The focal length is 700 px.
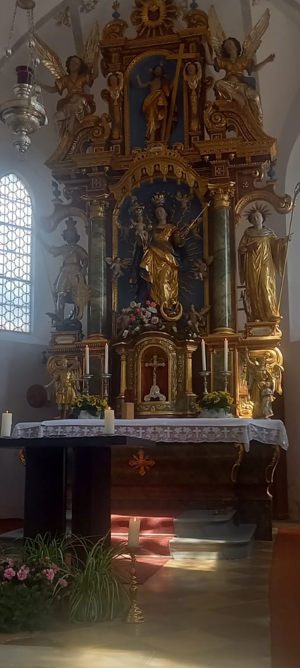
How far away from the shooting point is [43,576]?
187 inches

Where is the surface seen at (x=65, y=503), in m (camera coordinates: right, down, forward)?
(-0.70, 1.40, 5.78)

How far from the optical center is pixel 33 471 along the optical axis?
565cm

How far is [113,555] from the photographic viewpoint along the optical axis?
5.16 metres

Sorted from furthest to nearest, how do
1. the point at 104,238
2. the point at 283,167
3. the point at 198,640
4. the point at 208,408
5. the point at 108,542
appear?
the point at 283,167 > the point at 104,238 > the point at 208,408 > the point at 108,542 > the point at 198,640

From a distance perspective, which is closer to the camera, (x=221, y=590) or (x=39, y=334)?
(x=221, y=590)

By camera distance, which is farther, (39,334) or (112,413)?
(39,334)

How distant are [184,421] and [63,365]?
3.16m

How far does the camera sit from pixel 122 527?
846 cm

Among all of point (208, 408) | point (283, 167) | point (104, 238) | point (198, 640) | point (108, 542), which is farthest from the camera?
point (283, 167)

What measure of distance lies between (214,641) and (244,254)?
714 cm

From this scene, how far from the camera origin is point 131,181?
11.4 metres

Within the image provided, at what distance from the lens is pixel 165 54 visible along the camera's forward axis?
11.7 meters

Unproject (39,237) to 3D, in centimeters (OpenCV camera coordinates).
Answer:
(-205, -179, 1303)

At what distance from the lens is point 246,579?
20.4 feet

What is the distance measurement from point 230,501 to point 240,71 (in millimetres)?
6674

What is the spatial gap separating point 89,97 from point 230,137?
8.07 ft

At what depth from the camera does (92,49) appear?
11620mm

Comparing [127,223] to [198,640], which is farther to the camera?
[127,223]

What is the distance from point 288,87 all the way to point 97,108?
155 inches

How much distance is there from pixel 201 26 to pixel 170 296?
450 centimetres

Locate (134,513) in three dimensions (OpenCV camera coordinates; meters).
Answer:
(-0.19, 2.24, 8.73)

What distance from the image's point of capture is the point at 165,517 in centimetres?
851
